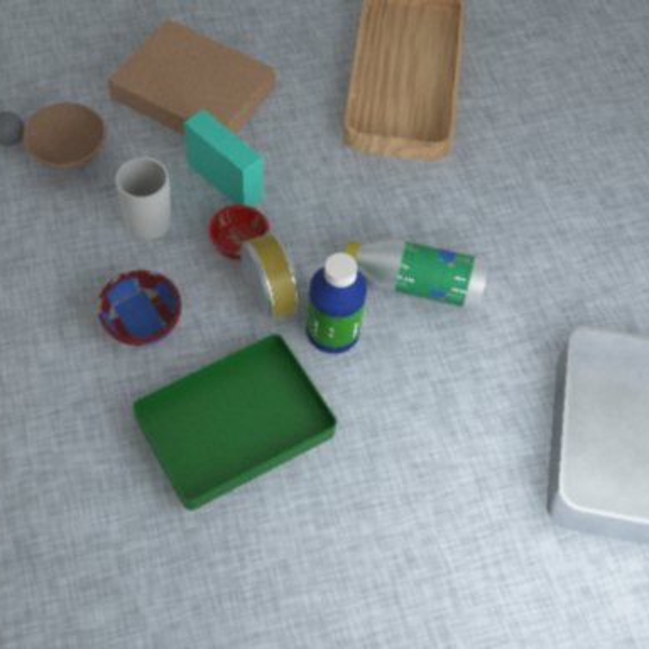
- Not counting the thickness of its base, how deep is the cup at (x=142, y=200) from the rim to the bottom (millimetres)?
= 69
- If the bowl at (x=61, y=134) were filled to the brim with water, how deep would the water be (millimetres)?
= 32
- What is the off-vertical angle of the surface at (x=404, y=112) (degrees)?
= 90
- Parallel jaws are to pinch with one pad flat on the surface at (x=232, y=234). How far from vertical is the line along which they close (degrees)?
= 1
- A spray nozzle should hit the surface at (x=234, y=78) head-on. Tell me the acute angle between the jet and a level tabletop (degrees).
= 90
